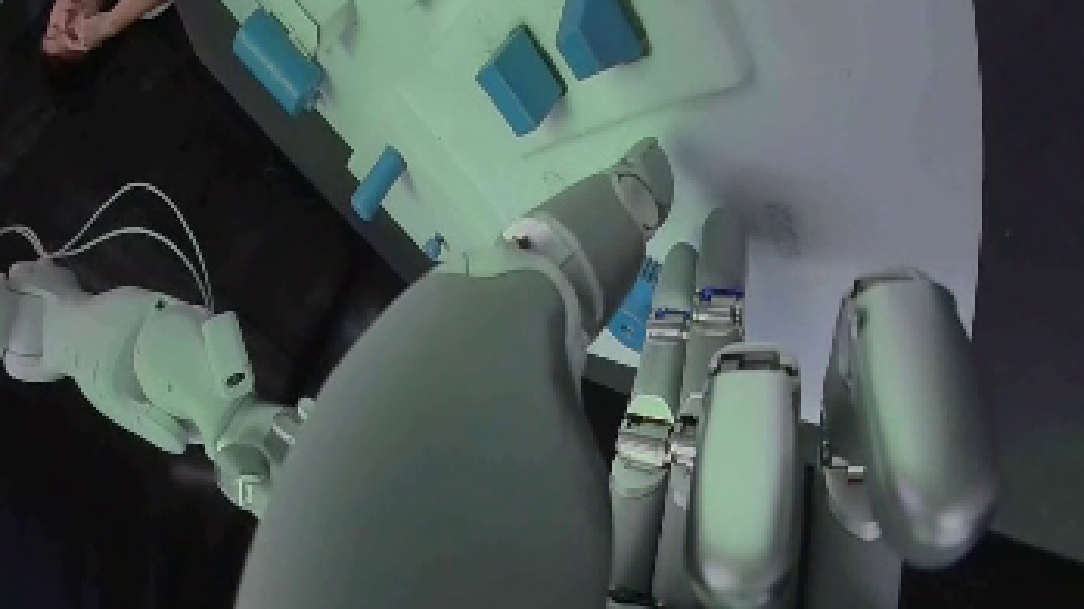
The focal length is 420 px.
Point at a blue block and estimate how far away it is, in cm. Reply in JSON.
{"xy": [520, 76], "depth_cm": 11.6}
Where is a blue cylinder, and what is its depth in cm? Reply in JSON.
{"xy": [262, 45], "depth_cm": 20.0}
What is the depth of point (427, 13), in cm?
14.4
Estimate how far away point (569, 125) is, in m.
0.141
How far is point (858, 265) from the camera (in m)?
0.119
